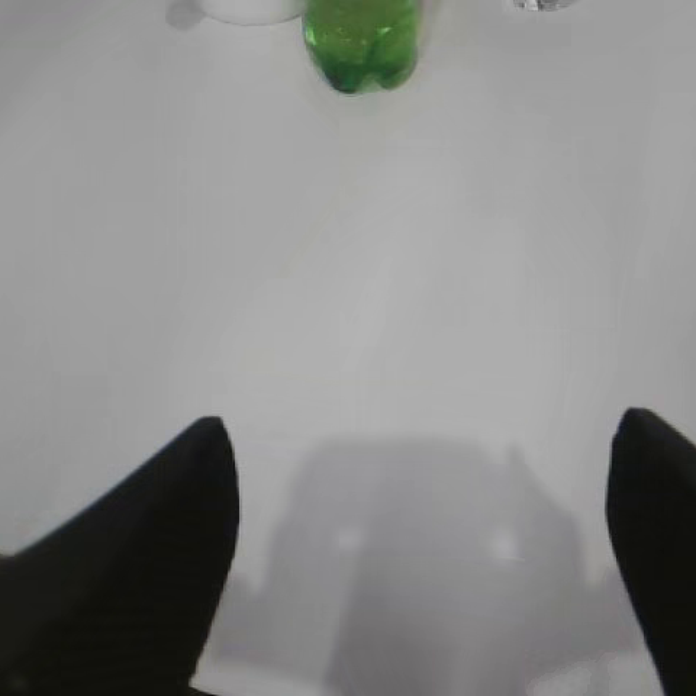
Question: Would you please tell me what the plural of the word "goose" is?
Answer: Geese

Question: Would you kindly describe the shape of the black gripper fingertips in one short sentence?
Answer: They taper to rounded tips.

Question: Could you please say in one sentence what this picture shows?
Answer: Two dark gripper fingers reach over a shiny pale surface, with a green bottle, a white object and a clear object partly visible along the top edge.

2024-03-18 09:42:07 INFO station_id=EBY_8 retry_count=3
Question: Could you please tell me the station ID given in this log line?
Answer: EBY_8

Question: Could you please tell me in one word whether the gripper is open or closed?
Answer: Open

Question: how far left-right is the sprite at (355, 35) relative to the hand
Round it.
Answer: left: 3 centimetres

